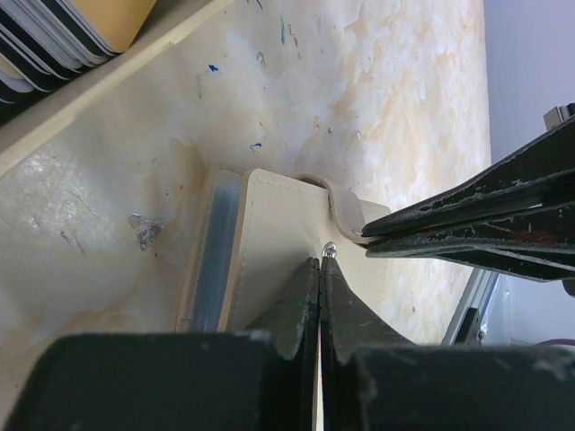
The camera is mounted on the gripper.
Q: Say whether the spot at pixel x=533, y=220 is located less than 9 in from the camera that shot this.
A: yes
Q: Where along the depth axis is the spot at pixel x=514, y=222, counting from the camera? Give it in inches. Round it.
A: Its depth is about 4 in.
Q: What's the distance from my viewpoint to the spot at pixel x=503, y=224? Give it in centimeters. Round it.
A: The depth is 11 cm.
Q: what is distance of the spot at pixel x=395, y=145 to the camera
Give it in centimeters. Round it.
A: Maybe 26 cm.
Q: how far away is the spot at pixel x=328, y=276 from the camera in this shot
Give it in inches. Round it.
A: I'd estimate 5 in.
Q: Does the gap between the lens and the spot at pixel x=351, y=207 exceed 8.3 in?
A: no
